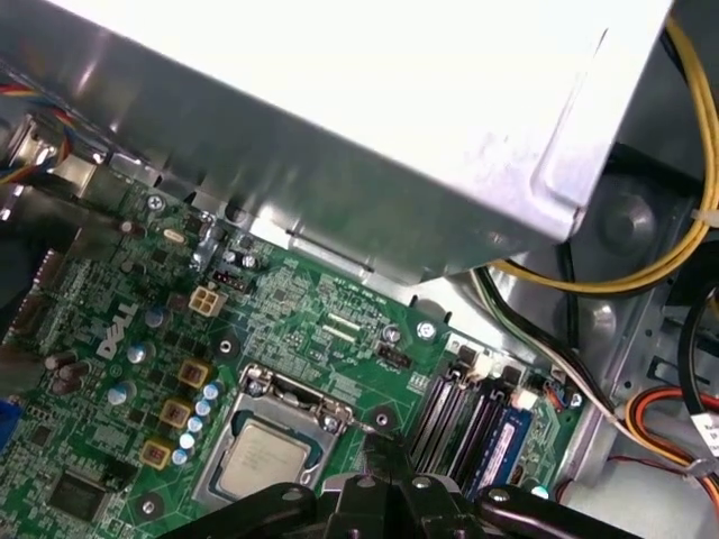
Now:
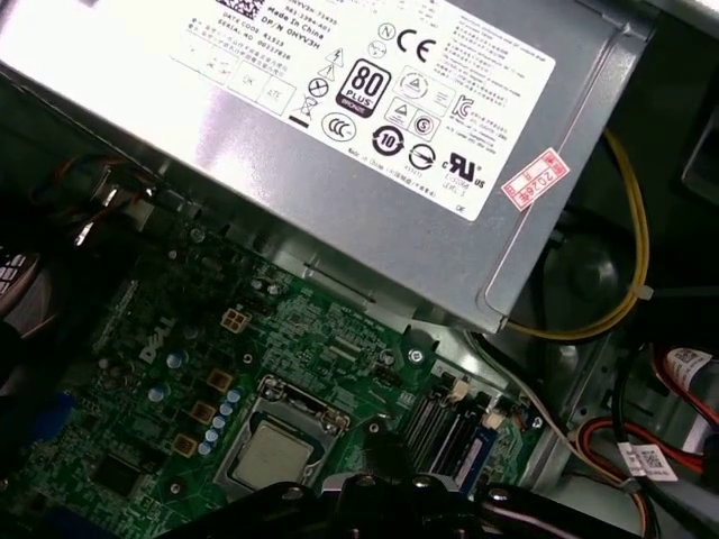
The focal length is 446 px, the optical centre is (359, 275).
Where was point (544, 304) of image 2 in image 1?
[572, 261]
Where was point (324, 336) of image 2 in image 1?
[314, 314]
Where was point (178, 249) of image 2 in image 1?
[133, 221]
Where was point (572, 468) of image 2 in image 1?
[619, 452]
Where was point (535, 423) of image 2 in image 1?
[573, 401]
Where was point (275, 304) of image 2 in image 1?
[255, 280]
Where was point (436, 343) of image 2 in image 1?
[448, 314]
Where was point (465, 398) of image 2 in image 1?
[489, 375]
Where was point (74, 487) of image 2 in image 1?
[27, 514]
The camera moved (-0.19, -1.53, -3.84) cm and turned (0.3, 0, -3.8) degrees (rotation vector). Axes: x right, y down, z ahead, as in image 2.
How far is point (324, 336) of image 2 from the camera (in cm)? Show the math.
Match in image 1: (314, 314)
Lens distortion: small
With the camera's turn undone = (314, 314) rotated by (-0.3, 0, 3.8) degrees = (311, 313)
Shift in y = 313 − 336 = -23 px
Pixels from centre = 313 − 275 = 38 px
Depth = (focal length × move down − pixels from centre × move ahead) / shift = (446 × (-1.53) − 38 × (-3.84)) / (-23) = (-682.38 − (-145.92)) / (-23) = -536.46 / (-23) = 23.3 cm
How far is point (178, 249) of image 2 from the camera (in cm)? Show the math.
Match in image 1: (133, 221)
Lens distortion: small
With the camera's turn undone = (133, 221) rotated by (-0.3, 0, 3.8) degrees = (137, 209)
Shift in x = 137 − 178 = -41 px
Pixels from centre = 137 − 359 = -222 px
Depth = (focal length × move right − pixels from centre × move ahead) / shift = (446 × (-0.19) − (-222) × (-3.84)) / (-41) = (-84.74 − 852.48) / (-41) = -937.22 / (-41) = 22.9 cm
